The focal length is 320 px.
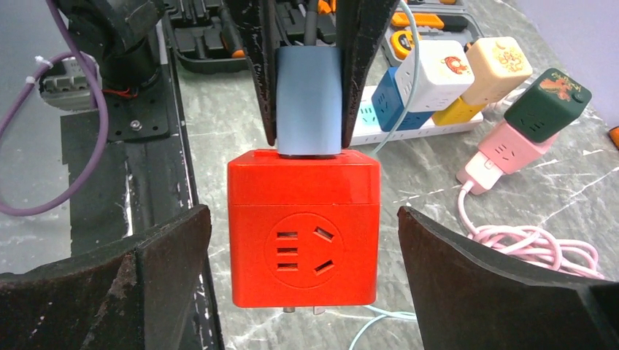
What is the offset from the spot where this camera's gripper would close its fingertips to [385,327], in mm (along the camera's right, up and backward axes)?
(83, -151, -197)

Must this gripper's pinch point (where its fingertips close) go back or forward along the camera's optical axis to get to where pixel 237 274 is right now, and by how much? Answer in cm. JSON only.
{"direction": "back", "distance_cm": 2.8}

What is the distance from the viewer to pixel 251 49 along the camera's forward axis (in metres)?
0.114

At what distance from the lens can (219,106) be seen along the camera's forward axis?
0.423 meters

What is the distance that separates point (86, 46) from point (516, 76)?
45.5 centimetres

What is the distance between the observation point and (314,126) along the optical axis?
0.125 m

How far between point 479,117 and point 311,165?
1.431 feet

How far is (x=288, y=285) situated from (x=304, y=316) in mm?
237

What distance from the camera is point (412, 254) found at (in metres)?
0.126

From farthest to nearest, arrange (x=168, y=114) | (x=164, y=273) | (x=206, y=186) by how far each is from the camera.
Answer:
(x=168, y=114) > (x=206, y=186) > (x=164, y=273)

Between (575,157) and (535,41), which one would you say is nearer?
(575,157)

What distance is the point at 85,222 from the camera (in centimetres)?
32.5

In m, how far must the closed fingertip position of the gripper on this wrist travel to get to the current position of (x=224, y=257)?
0.227

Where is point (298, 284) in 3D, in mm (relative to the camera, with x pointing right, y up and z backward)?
(-6, -43, -123)

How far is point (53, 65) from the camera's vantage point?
395 millimetres

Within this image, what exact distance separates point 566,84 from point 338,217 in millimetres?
383

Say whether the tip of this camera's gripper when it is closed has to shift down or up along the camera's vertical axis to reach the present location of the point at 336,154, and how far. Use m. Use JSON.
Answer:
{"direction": "up", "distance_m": 0.027}

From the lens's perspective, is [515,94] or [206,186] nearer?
[206,186]

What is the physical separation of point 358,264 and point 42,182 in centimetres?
37.3

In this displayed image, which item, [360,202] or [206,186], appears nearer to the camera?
[360,202]

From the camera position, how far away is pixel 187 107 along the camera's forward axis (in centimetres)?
41.3

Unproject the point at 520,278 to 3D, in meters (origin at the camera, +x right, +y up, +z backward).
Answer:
(0.043, -0.022, -0.066)

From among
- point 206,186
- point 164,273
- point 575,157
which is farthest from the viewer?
point 575,157

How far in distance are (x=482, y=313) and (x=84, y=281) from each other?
9.0 centimetres

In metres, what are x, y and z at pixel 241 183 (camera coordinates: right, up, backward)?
(-0.027, -0.004, -0.115)

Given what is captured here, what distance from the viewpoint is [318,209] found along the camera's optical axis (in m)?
0.119

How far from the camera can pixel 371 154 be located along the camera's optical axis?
435 mm
